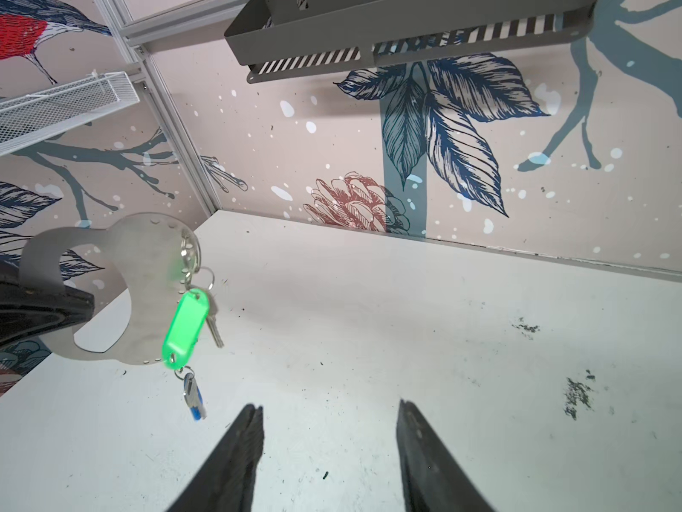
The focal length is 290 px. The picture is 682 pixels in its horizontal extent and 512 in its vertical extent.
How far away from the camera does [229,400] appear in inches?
16.23

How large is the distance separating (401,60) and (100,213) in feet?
2.290

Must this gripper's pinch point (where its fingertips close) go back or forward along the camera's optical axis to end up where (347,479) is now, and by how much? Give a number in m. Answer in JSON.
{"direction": "forward", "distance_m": 0.230}

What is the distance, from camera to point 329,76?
0.514 meters

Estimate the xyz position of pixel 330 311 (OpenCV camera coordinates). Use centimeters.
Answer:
(-1.9, 8.9, 49.8)

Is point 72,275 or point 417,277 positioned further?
point 72,275

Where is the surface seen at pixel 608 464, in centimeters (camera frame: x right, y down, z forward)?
(26.7, 19.5, 30.2)

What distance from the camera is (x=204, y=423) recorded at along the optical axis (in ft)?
1.293

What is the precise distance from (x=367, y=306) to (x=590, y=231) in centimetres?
37.8

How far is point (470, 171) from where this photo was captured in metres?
0.510

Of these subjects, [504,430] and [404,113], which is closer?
[504,430]

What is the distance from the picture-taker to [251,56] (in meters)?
0.377

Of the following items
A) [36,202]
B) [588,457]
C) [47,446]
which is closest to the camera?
[588,457]

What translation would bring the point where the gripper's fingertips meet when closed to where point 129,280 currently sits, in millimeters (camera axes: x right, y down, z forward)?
(-121, -35, 71)

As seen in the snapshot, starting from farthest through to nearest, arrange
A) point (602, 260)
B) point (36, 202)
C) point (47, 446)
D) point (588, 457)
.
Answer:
point (36, 202), point (602, 260), point (47, 446), point (588, 457)

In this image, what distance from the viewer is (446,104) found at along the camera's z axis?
0.464 m

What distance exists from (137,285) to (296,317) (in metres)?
0.344

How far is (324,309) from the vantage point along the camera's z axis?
0.502 metres

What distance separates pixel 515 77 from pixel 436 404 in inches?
16.80

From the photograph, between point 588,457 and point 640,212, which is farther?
point 640,212

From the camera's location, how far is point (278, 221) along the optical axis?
0.735m

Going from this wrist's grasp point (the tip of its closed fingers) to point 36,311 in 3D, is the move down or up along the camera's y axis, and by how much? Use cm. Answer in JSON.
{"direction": "up", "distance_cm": 2.0}

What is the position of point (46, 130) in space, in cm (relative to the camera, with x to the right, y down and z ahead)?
(-51.7, -20.6, 48.1)

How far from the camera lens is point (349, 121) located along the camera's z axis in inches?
21.57

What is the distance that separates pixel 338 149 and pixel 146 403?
53.4 centimetres

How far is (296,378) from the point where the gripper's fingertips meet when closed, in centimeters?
35.2

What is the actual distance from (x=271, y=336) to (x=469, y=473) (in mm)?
316
